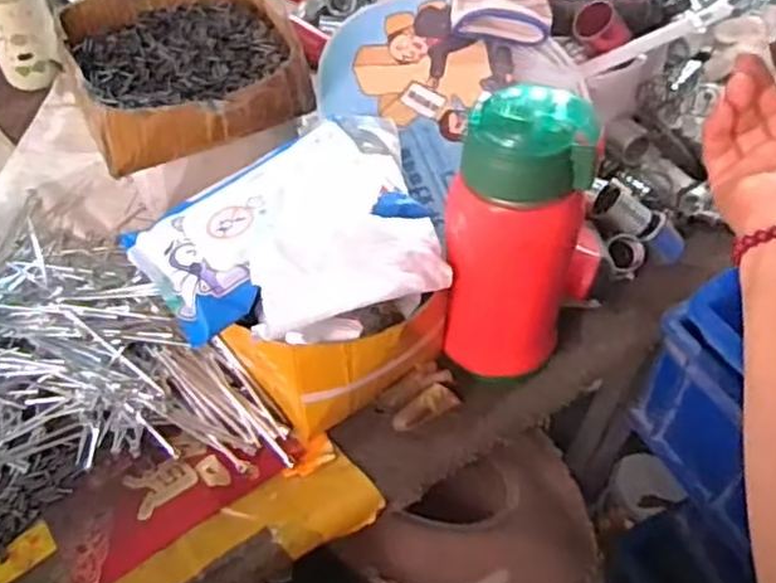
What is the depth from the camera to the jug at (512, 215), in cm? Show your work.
Edge pixels: (540, 86), (483, 378)
Actual size across the line of sight ≈ 18.5 cm
Apparent size = sqrt((540 - 483)^2 + (378 - 86)^2) = 298 px
Focal length ≈ 730 px
Depth = focal length * actual size / apparent size = 730 * 18.5 / 298 = 45.3 cm
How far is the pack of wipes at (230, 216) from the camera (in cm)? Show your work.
Edge pixels: (147, 278), (366, 132)
Actual size across the line of sight ≈ 16.9 cm
Apparent size = sqrt((366 - 147)^2 + (278 - 132)^2) = 263 px
Depth = focal length * actual size / apparent size = 730 * 16.9 / 263 = 46.9 cm
